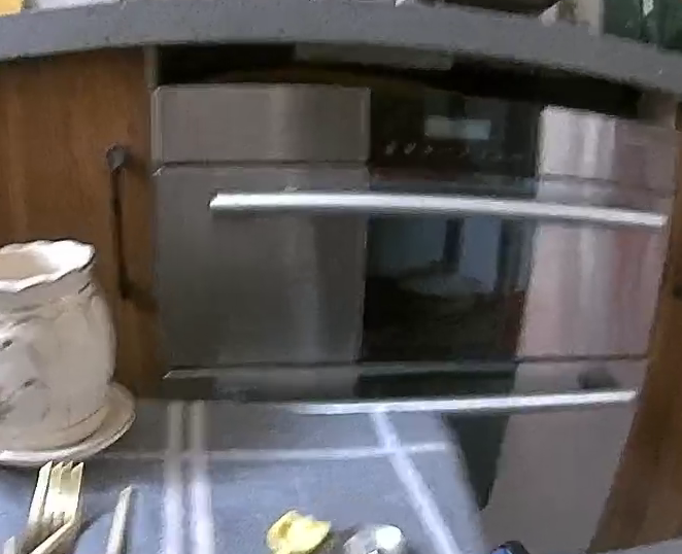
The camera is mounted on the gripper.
The gold fork at (58, 498) is at a depth of 29 centimetres.
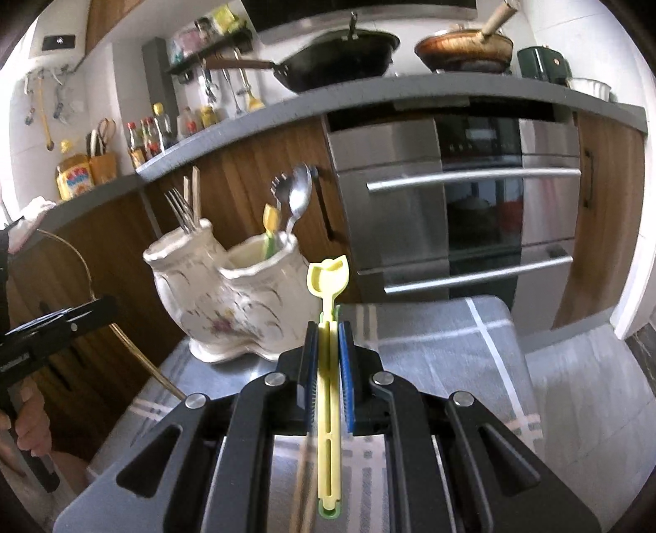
Point (361, 121) is at a depth of 44 centimetres.
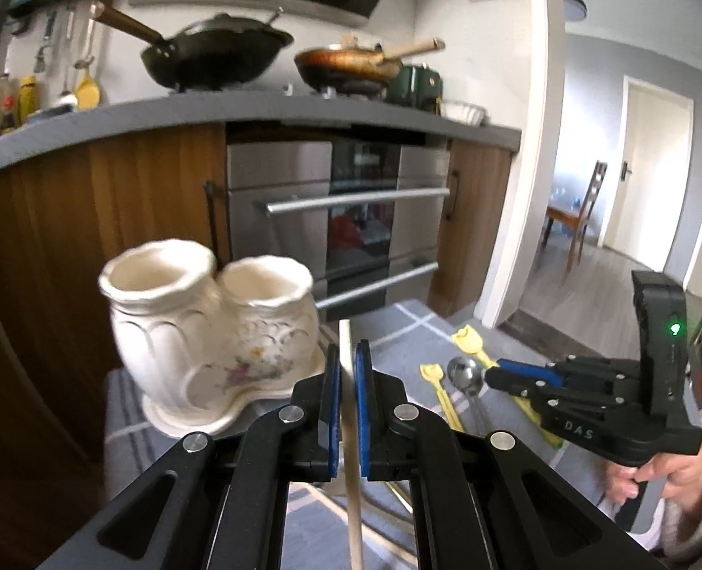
The wok at (219, 52) is at a depth of 47 centimetres.
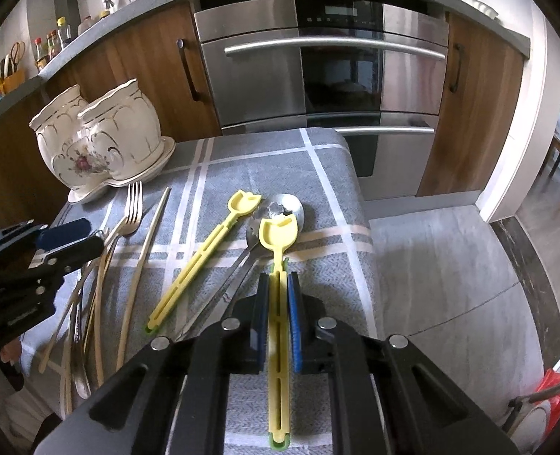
The yellow tulip-headed spoon at (279, 238) is at a depth of 15 centimetres.
